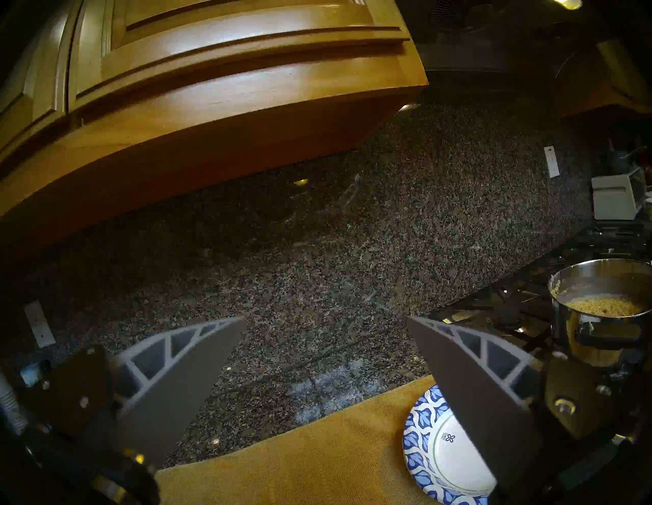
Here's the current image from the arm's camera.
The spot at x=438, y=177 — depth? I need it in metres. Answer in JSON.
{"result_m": 0.631}
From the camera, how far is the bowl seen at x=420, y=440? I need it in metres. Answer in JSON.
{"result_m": 0.272}
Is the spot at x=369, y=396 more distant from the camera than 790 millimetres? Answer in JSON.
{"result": false}
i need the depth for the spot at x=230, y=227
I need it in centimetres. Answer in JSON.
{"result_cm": 51.8}
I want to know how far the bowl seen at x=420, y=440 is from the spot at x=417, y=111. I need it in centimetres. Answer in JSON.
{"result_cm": 69.2}
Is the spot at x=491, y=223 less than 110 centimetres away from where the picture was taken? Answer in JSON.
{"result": true}
